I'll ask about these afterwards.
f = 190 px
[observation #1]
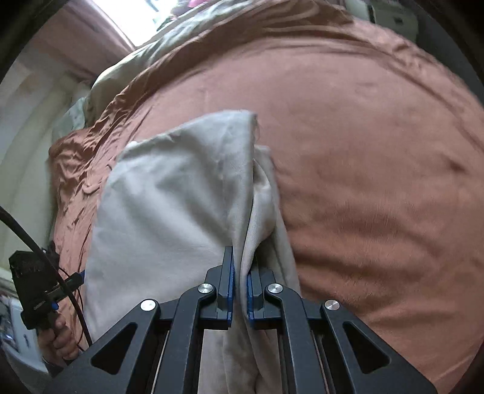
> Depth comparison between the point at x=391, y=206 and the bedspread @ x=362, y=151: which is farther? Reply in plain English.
The bedspread @ x=362, y=151, by depth.
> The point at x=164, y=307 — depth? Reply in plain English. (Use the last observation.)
Maybe 7.4 centimeters.
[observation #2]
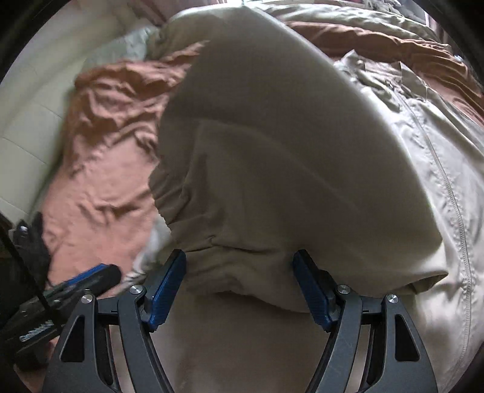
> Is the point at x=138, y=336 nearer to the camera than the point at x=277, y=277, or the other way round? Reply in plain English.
The point at x=138, y=336 is closer to the camera.
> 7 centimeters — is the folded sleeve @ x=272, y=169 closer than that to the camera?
no
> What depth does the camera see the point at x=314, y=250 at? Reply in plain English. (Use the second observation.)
Looks like 10.6 centimeters.
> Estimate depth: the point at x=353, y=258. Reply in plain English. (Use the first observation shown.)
14.2 centimeters from the camera.
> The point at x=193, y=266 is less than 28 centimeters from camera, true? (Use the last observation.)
yes
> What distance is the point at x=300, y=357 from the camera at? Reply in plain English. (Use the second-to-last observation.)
I'd estimate 4.5 centimeters.
